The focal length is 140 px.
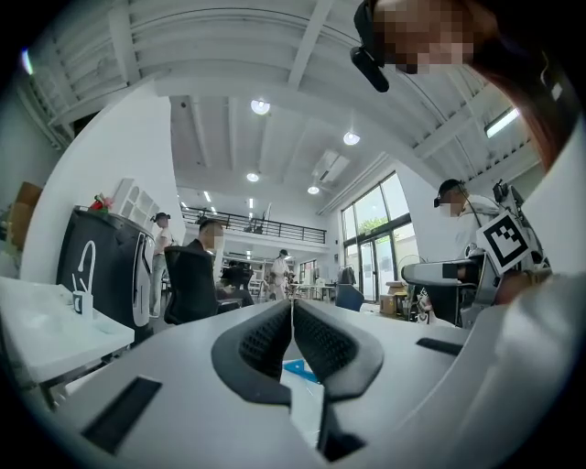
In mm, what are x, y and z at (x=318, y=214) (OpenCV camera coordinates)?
(1499, -1058, 8078)

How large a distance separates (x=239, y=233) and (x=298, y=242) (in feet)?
9.86

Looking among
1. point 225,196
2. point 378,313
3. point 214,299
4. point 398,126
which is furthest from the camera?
point 225,196

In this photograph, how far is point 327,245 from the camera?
7544 millimetres

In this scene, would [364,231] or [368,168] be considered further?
[364,231]

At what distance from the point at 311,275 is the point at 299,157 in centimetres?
594.1

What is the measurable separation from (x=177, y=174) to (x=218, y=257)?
4.95 m

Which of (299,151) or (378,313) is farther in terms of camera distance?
(299,151)

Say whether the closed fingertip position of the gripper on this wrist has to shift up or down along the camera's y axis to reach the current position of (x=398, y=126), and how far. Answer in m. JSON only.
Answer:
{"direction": "up", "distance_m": 1.496}

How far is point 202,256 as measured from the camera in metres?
0.84

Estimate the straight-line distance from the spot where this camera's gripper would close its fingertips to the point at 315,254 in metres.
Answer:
7.79

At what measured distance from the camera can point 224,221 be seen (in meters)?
6.75

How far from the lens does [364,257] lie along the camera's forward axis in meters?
5.55

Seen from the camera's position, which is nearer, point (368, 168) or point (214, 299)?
point (214, 299)

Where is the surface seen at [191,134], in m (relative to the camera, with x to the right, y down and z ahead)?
(-4.230, -4.135, 4.317)

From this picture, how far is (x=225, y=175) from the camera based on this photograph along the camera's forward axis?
6527mm

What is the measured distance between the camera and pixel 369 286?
5.00m

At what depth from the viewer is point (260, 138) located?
5049 millimetres

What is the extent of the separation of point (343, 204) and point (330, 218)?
1104mm

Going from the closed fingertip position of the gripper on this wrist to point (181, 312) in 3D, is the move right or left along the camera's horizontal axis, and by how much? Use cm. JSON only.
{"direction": "left", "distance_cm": 86.6}

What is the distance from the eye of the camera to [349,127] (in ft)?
4.21

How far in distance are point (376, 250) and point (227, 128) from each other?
7.73 meters

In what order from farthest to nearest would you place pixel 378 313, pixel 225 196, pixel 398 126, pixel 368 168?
1. pixel 225 196
2. pixel 368 168
3. pixel 378 313
4. pixel 398 126

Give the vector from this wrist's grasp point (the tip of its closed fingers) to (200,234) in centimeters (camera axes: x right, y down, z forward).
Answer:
(-84.1, -3.3, 100.4)

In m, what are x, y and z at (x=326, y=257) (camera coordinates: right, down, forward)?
(1.855, 1.395, 7.474)

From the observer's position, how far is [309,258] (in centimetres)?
809.5

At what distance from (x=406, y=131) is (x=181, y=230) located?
6043mm
